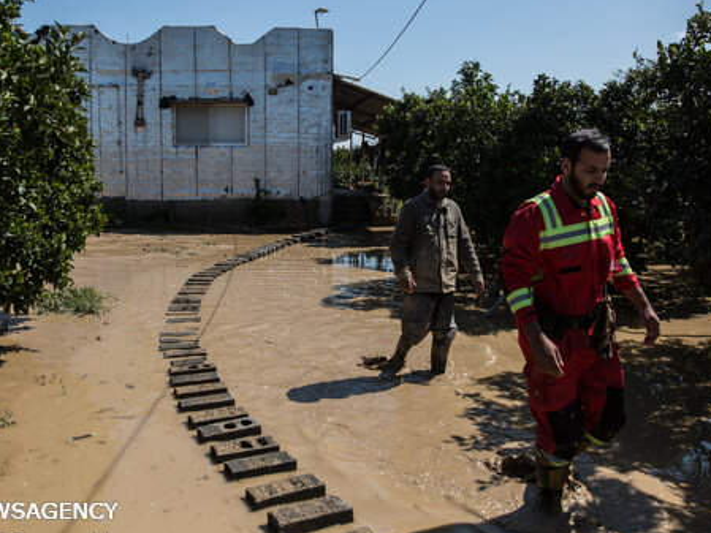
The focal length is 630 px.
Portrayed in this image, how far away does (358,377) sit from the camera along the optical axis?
6.32m

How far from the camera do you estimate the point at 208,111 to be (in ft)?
68.8

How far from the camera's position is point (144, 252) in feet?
49.6

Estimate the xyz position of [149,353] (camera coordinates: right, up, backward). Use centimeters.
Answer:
(-225, -95, -679)

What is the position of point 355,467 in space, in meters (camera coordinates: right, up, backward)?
(0.00, -1.38, -4.36)

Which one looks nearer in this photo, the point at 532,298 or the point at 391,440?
the point at 532,298

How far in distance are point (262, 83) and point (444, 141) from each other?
1041 centimetres

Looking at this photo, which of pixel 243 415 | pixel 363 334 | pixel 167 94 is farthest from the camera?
pixel 167 94

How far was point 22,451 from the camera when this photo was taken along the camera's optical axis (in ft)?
13.8

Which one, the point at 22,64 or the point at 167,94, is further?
the point at 167,94

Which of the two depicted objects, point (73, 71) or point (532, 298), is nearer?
point (532, 298)

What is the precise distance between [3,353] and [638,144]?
27.3 ft

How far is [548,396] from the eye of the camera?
3518 millimetres

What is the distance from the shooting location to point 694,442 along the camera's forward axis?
16.6 ft

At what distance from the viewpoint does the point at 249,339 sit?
7630 mm

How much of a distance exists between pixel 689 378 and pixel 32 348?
22.7 feet

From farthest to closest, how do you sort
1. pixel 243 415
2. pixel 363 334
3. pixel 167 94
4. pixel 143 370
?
1. pixel 167 94
2. pixel 363 334
3. pixel 143 370
4. pixel 243 415

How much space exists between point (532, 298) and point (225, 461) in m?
2.29

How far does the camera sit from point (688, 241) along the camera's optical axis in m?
6.36

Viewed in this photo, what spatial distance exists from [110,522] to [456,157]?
348 inches

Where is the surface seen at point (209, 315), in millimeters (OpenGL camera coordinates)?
(-2035, -684, -8719)

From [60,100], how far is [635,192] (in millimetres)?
6013

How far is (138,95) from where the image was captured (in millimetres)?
20420
